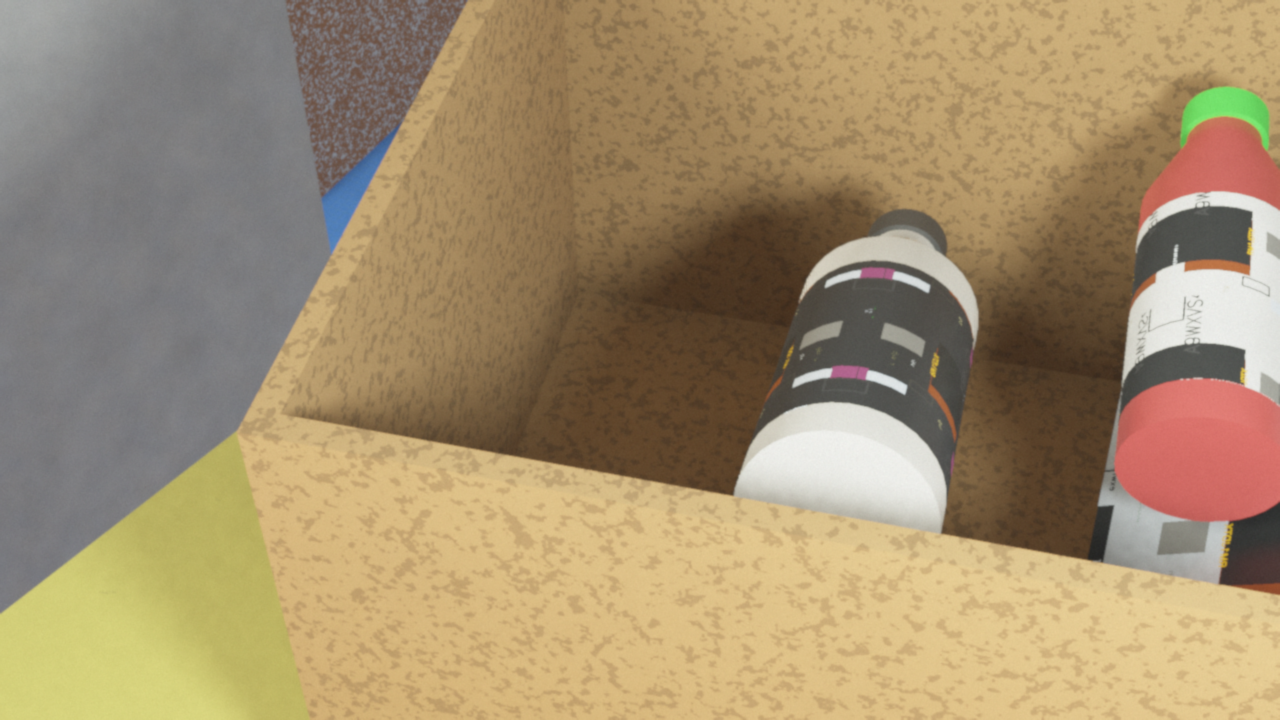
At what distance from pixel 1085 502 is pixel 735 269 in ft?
0.598

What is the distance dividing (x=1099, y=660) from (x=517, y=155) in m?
0.323

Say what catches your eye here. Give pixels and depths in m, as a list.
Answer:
- bottle (870, 382): 0.557 m

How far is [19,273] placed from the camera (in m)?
1.078

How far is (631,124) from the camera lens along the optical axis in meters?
0.781

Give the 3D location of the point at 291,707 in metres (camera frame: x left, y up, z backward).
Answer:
(0.133, -0.132, -0.708)

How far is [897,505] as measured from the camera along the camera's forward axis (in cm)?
54.3

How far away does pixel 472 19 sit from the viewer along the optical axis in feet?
2.109

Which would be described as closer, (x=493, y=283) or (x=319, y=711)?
(x=319, y=711)

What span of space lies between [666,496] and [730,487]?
287mm

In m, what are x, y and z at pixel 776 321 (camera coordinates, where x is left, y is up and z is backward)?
(-0.062, 0.017, -0.842)

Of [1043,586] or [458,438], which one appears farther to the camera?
[458,438]

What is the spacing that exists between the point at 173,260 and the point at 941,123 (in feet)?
2.057

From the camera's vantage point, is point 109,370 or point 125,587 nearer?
point 125,587

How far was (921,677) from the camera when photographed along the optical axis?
0.513 m

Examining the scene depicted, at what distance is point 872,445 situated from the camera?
534 millimetres

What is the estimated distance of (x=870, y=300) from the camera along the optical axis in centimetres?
59.7

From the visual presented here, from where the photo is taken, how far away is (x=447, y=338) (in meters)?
0.663
